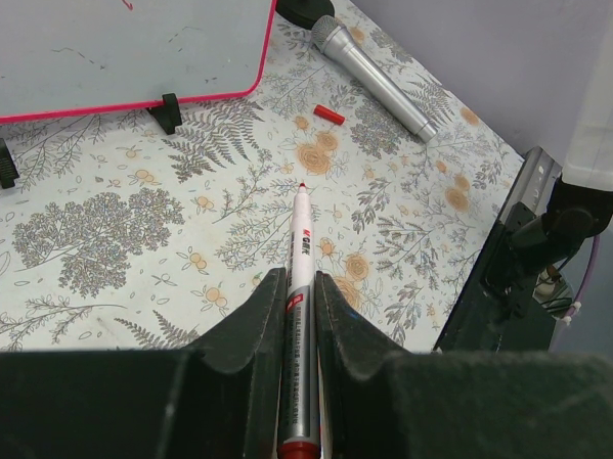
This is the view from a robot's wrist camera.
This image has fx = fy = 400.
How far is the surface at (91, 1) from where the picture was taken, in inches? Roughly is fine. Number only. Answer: 12
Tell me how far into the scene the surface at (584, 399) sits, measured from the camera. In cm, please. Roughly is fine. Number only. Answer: 3
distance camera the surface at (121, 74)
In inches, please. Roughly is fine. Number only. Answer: 14
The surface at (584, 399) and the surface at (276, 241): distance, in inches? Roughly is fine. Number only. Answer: 15
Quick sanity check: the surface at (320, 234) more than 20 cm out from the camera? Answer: Yes
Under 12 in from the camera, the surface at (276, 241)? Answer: No
